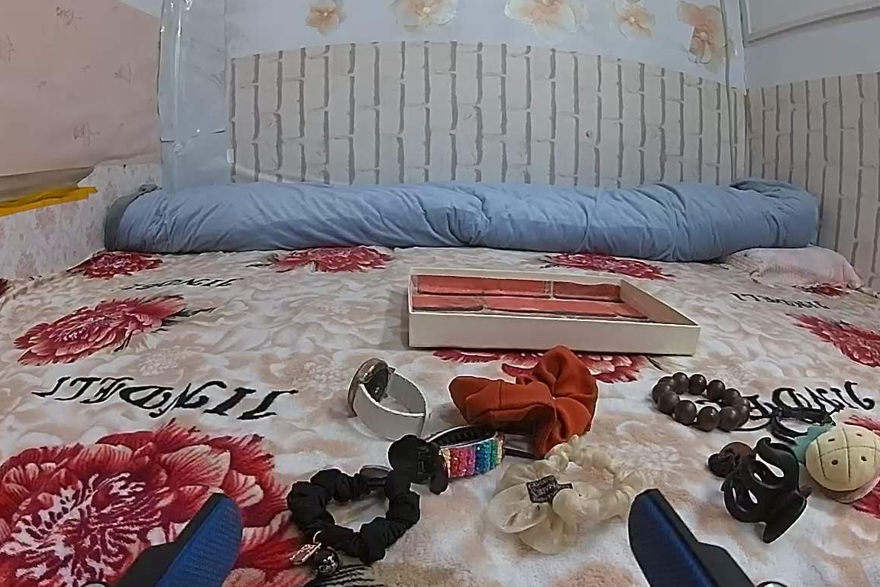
- grip width for the black scrunchie at column 328, row 486: 0.061 metres
- viewer distance to the cream scrunchie at column 548, row 527: 0.209 metres
- the rust scrunchie at column 553, row 400 depth: 0.284 metres
- distance camera to the black scrunchie at column 328, row 486: 0.236 metres
